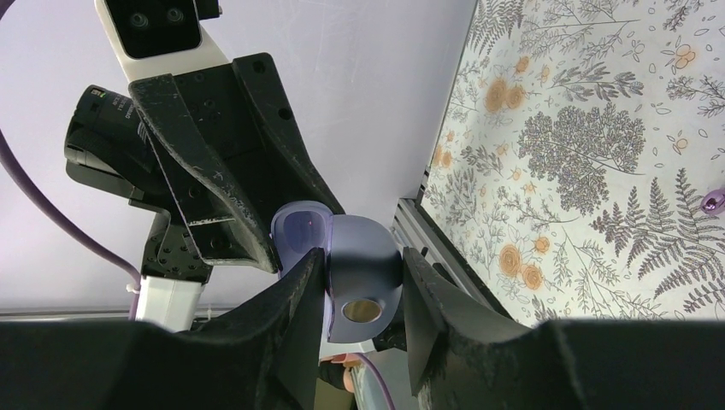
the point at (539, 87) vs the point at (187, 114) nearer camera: The point at (187, 114)
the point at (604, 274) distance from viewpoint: 33.1 cm
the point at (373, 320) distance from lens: 15.0 cm
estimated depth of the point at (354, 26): 60.8 cm
